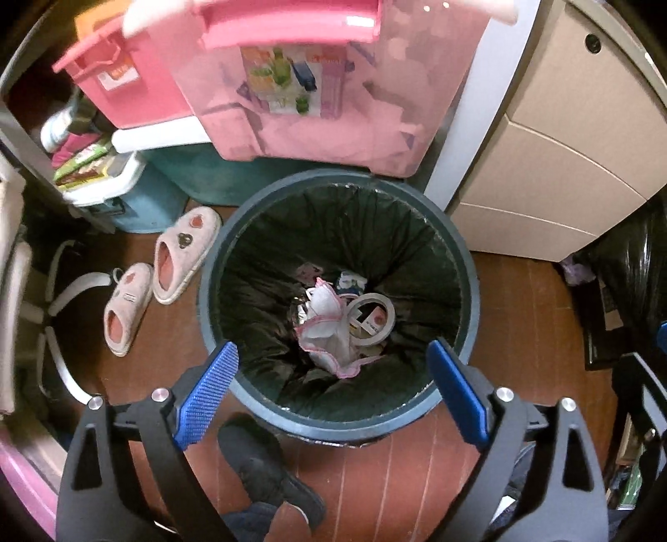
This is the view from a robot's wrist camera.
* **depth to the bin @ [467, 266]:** 0.23 metres.
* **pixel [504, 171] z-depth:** 0.26 metres.
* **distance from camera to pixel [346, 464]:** 0.41 metres.
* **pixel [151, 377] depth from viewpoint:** 0.47 metres.
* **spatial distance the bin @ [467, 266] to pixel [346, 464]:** 0.44 metres.
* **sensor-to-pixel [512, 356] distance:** 0.46 metres.
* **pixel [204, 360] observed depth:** 0.49 metres.
